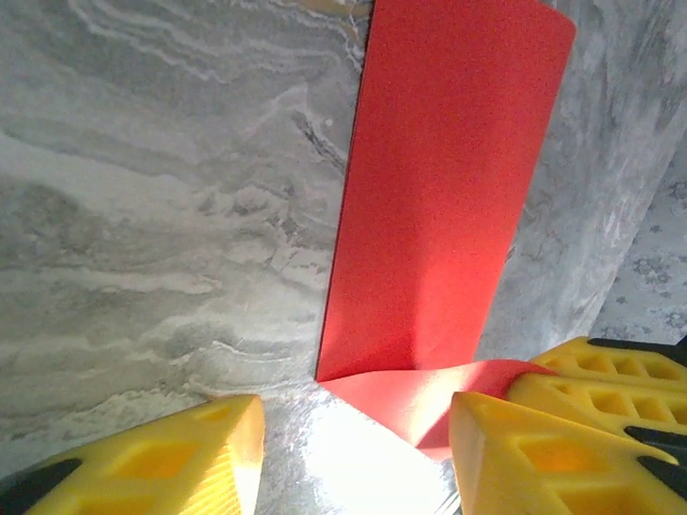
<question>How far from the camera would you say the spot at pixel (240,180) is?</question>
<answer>Roughly 71 mm.</answer>
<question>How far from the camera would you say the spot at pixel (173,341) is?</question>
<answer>Roughly 73 mm.</answer>
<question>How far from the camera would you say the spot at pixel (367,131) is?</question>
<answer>Roughly 89 mm.</answer>
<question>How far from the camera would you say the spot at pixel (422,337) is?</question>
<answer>Roughly 152 mm.</answer>
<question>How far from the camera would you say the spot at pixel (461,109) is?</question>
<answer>Roughly 112 mm.</answer>
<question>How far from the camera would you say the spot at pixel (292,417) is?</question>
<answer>Roughly 111 mm.</answer>
